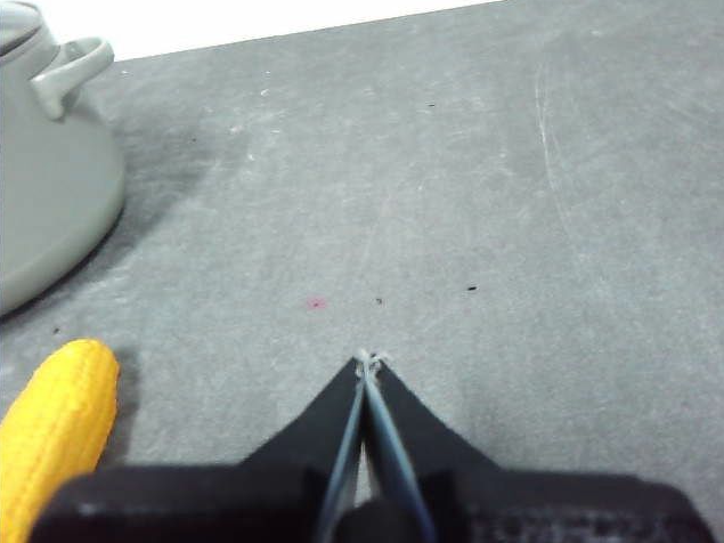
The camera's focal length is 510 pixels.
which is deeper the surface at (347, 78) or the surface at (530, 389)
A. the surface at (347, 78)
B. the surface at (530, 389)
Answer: A. the surface at (347, 78)
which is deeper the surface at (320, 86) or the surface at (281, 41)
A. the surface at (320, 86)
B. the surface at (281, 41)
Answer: B. the surface at (281, 41)
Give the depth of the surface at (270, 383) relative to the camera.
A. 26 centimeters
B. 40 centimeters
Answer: A. 26 centimeters
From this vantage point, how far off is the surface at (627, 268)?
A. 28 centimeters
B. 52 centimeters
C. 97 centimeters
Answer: A. 28 centimeters
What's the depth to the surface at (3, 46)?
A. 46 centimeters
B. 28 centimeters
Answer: B. 28 centimeters
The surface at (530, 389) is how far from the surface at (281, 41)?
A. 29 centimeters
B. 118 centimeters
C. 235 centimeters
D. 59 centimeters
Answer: D. 59 centimeters
